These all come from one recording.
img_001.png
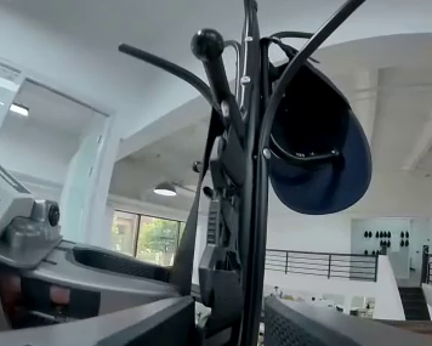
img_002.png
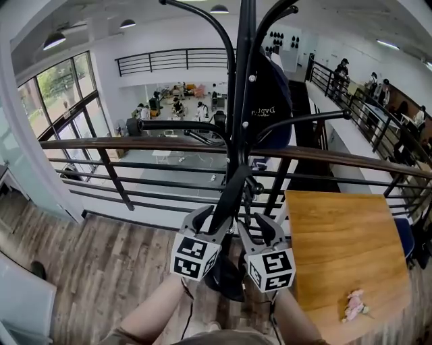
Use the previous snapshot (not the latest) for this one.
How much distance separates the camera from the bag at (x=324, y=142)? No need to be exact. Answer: 24 centimeters
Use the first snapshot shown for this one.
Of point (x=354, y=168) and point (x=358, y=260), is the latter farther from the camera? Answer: Yes
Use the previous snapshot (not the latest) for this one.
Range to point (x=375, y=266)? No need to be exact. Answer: 385 centimeters
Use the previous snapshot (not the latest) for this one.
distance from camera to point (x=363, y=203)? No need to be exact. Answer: 410 centimeters
